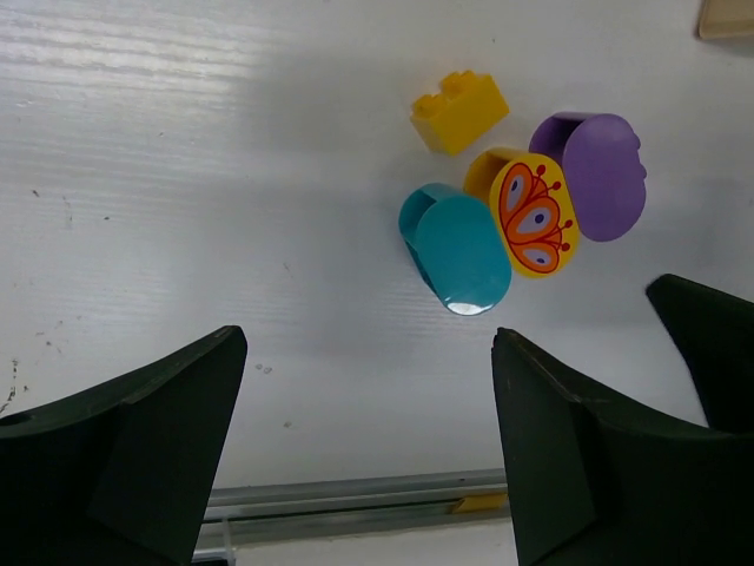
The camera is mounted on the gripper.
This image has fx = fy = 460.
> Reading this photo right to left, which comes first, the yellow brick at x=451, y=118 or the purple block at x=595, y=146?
the purple block
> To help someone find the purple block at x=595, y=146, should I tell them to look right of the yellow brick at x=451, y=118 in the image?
yes
